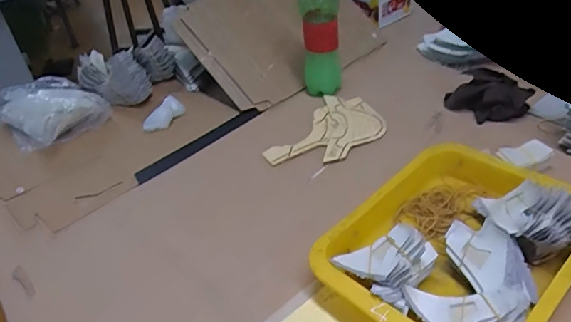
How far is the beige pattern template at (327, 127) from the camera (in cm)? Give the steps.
Edge pixels: (263, 155), (386, 125)
Physical size: about 18.2 cm
Apparent size = sqrt((386 - 263)^2 + (155 - 125)^2) = 127 px
Focal length: about 460 px
Distance = focal length * physical size / apparent size = 460 * 18.2 / 127 = 65.9 cm
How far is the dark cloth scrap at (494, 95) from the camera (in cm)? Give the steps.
Edge pixels: (462, 72), (529, 105)
Physical size: about 10.7 cm
Apparent size = sqrt((529 - 462)^2 + (105 - 72)^2) = 75 px
Distance = focal length * physical size / apparent size = 460 * 10.7 / 75 = 65.6 cm
